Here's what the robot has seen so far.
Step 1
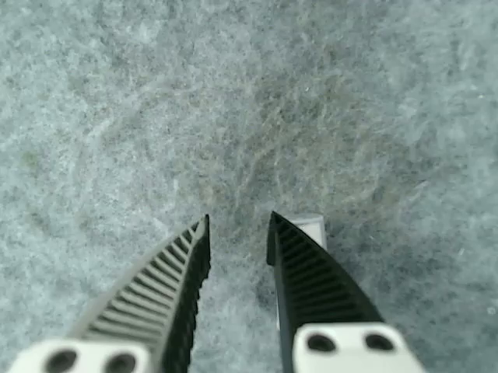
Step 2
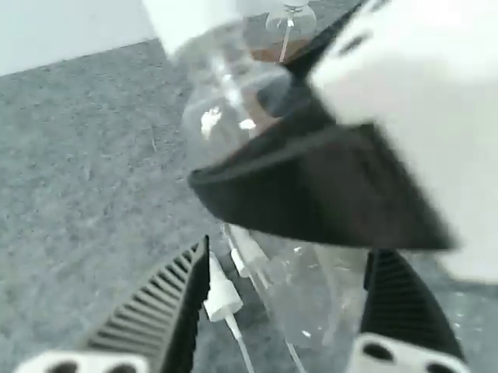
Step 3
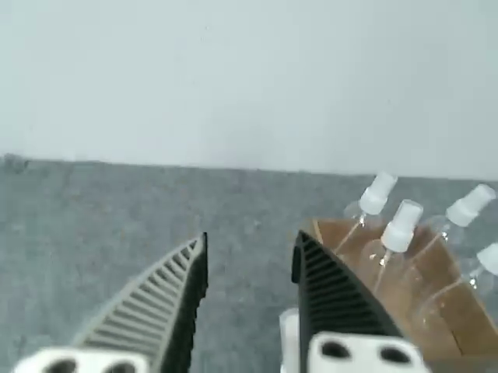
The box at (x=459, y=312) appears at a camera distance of 34.3 cm.
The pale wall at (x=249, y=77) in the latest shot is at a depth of 42.5 cm.
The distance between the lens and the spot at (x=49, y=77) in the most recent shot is 39.6 cm.
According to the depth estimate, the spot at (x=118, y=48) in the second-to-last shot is 35.4 cm from the camera.
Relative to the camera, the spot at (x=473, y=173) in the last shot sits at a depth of 54.8 cm.
